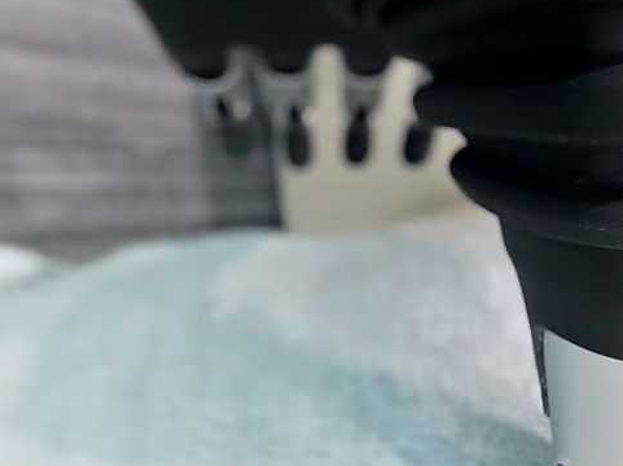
Which is nearer in depth, the surface at [548, 385] or the surface at [373, 4]?
1: the surface at [373, 4] 2: the surface at [548, 385]

1

Along the viewing direction, how far away is the surface at [580, 282]?
1: 0.116 m 2: 0.072 m

2

Please report the distance between the lens and the surface at [583, 370].
1: 0.057 m 2: 0.081 m

2

The surface at [302, 14] — depth?
1: 0.048 m 2: 0.151 m 3: 0.085 m 4: 0.027 m

3

does the camera sit more than 0.2 m from the surface at [525, 277]
1: No 2: Yes

1

How far is it from the surface at [583, 370] over to the surface at [302, 14]?
1: 0.094 m 2: 0.026 m 3: 0.050 m

1

Distance of the surface at [622, 317] from camera < 0.03 m?
1: No 2: Yes

1

How much distance lies between the surface at [548, 385] and the surface at [580, 282], point to point?
1: 0.032 m 2: 0.013 m 3: 0.020 m

1

